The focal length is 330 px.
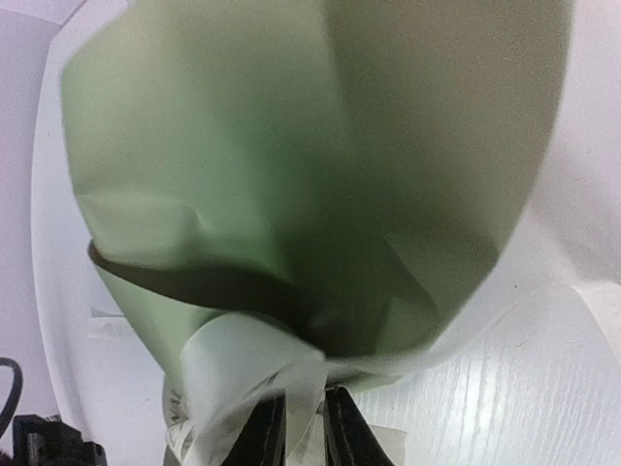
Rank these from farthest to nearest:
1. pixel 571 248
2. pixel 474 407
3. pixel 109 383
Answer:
pixel 109 383, pixel 474 407, pixel 571 248

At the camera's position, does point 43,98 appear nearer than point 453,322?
No

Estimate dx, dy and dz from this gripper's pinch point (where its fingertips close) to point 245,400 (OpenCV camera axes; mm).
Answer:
(-18, -6, -11)

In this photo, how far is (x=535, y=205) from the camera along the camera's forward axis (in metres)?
0.12

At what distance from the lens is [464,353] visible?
0.438ft

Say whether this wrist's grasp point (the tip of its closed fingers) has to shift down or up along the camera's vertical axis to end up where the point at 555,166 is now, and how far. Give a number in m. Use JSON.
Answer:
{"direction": "up", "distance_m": 0.079}

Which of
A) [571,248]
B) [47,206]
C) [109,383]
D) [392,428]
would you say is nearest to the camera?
[571,248]

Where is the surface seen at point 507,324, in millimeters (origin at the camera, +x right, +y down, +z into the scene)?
(89, 40, 124)

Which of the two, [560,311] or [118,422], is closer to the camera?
[560,311]

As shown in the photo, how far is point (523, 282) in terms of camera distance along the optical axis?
120 millimetres

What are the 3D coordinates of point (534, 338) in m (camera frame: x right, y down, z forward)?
(0.101, 0.046, 0.117)

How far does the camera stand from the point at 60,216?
345 mm

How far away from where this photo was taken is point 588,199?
104mm

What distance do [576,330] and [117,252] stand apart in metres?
0.18

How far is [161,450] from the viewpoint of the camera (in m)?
0.26

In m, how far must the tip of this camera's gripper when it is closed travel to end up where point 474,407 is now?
0.09

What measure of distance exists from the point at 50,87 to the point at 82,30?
0.392 feet

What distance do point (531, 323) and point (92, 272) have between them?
36.4cm

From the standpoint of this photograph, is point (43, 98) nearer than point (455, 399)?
No

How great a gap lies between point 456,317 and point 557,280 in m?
0.05

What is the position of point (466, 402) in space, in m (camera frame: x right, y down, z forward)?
(0.077, 0.080, 0.132)

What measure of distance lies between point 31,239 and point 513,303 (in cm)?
63.2

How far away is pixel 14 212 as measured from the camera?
16.11 inches

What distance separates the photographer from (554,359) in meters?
0.11

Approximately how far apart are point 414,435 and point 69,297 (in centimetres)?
40.3

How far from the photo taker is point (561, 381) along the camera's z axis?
11.0 centimetres

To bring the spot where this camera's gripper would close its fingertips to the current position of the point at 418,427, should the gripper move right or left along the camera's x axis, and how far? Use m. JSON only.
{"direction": "right", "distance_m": 0.056}
